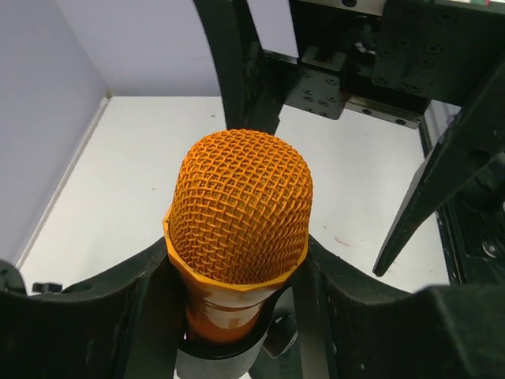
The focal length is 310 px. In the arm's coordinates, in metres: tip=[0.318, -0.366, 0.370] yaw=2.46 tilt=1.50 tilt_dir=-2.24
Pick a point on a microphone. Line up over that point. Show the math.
Microphone: pixel (235, 221)
Where the gripper would land: (241, 232)
Error right in the image ≈ 0.007 m
Error up in the image ≈ -0.024 m (as if seen from straight overhead; perspective puts the point's pixel above the landing spot)
Image right, in the arm's axes = (cos(yaw), sin(yaw)) = (cos(2.46), sin(2.46)) = (-0.777, 0.630)
Image up, in the arm's axes = (-sin(yaw), cos(yaw)) = (-0.630, -0.777)
Move = error right × image right + error up × image up = 0.007 × (-0.777, 0.630) + (-0.024) × (-0.630, -0.777) = (0.010, 0.023) m
Target = tip + move = (0.318, -0.366) + (0.010, 0.023) = (0.328, -0.343) m
Distance to move = √(0.010² + 0.023²) = 0.025 m
Lined up before the move (within 0.02 m)? 0.025 ≥ 0.02, so no
